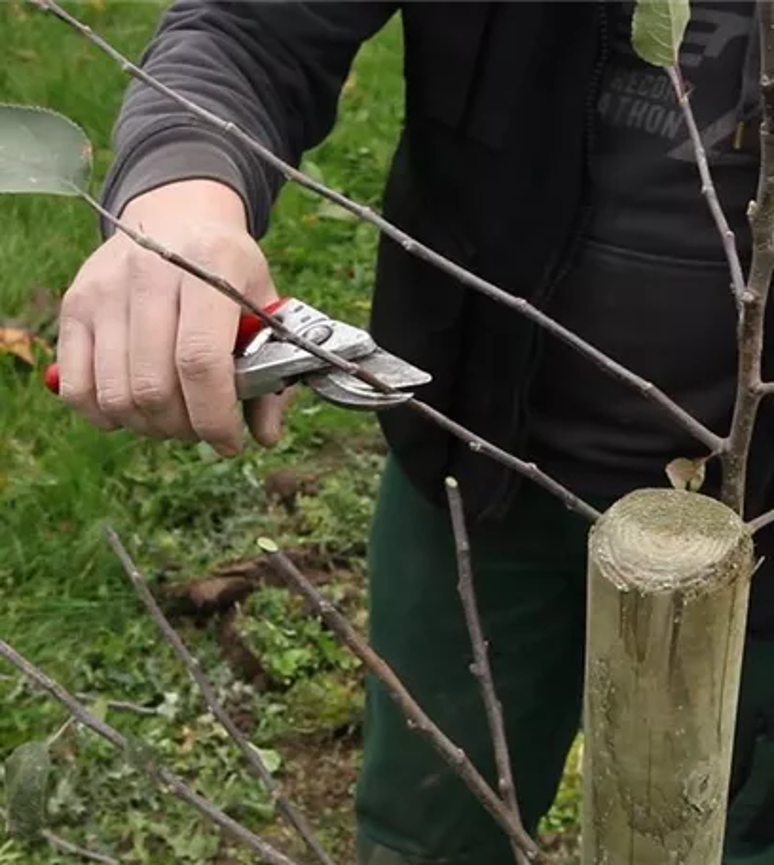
Next: overall length of the cut end of post at [668, 541]. [millimetres]
Answer: 70 mm
Measure the branch being cut at [351, 368] for me, longest side. [millimetres]
Answer: 295 mm
The cut end of post at [668, 541] or the pruning shears at [304, 367]: which one is farther away from the camera?
Answer: the pruning shears
